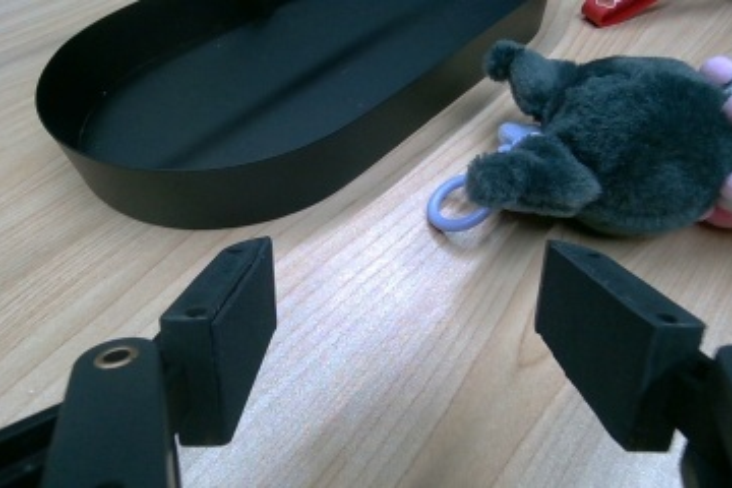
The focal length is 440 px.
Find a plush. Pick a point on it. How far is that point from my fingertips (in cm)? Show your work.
Where the fingertips would meet: at (401, 273), depth ≈ 11.4 cm
Plush: at (625, 165), depth ≈ 13.5 cm
Ahead = object depth − fingertip depth = 13.5 − 11.4 = 2.1 cm
Right of the fingertips ≈ 7.1 cm
Down from the fingertips ≈ -3.2 cm
Distance = √(ahead² + right² + down²) = √(2.1² + 7.1² + (-3.2)²) = 8.1 cm
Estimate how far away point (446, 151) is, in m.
0.195
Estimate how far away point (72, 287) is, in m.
0.156
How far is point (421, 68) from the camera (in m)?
0.232
